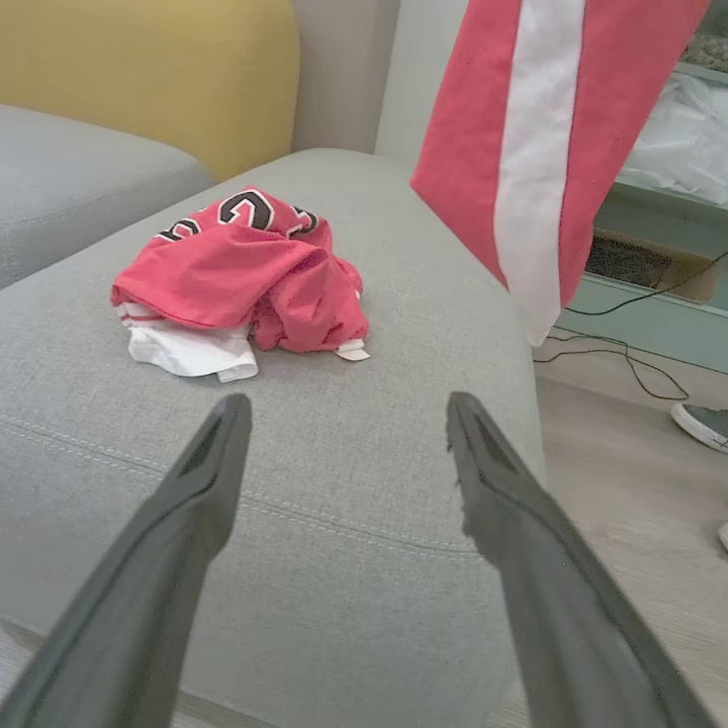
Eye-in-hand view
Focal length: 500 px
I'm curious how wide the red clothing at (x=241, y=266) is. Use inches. 4.1 inches
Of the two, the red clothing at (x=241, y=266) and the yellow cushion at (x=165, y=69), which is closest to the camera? The red clothing
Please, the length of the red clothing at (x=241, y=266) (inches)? 6.9 inches
